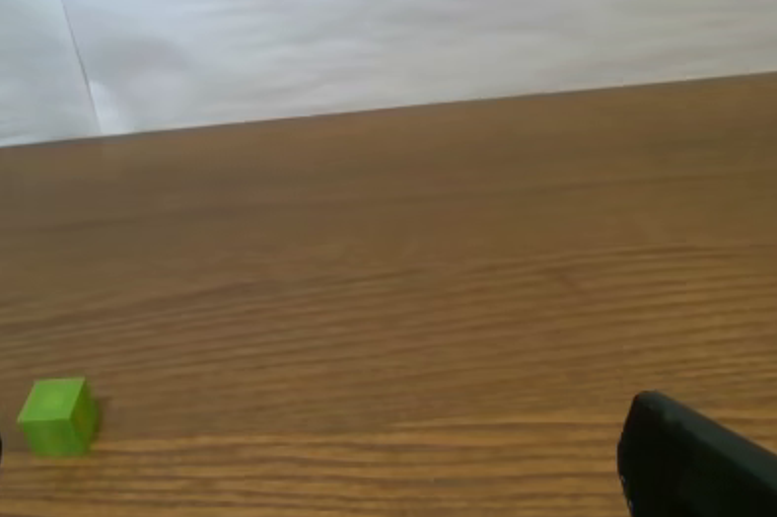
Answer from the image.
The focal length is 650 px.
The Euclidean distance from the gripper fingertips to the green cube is 25.3 cm.
